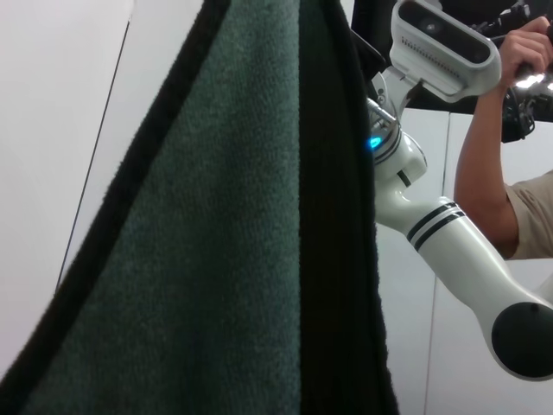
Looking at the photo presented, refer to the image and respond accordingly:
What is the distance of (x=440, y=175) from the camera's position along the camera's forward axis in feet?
4.233

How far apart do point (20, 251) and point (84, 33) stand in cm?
35.7

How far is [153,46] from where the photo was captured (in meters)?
0.944

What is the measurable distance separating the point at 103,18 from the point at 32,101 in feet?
0.740

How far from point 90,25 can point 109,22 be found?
0.179ft

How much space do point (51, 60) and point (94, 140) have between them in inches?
6.04

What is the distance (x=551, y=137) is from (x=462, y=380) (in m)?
0.632

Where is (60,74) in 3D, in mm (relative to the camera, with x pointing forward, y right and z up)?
(800, -316, 204)

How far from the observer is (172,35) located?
37.45 inches

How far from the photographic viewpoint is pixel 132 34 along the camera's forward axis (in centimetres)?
94.6

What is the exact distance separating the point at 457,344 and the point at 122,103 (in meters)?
0.767

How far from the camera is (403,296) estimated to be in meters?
1.088

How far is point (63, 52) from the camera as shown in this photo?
0.803 metres

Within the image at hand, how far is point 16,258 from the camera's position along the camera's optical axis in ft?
2.435

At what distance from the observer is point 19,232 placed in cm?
74.4

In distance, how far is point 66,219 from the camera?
2.742ft

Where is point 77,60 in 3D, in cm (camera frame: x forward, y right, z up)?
(83.3, -30.3, 23.5)

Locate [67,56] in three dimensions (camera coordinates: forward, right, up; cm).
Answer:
(81.2, -31.0, 23.4)
